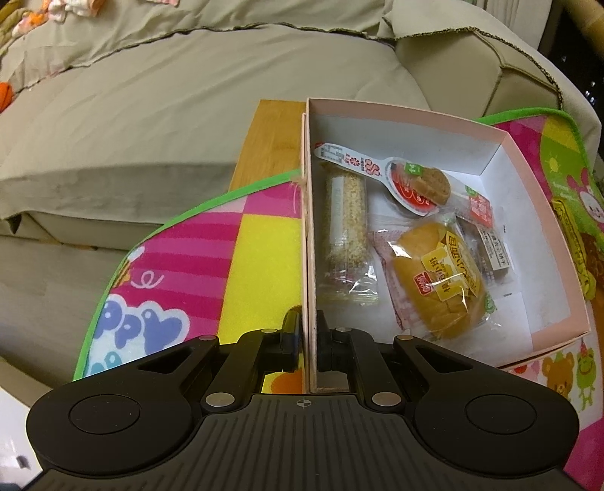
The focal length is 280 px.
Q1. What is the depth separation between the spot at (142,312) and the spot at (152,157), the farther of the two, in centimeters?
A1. 19.4 cm.

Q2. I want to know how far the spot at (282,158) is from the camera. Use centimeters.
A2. 26.2 cm.

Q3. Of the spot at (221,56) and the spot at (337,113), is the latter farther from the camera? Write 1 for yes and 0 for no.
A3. 0

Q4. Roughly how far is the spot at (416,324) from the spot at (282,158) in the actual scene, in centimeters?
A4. 19.4 cm.

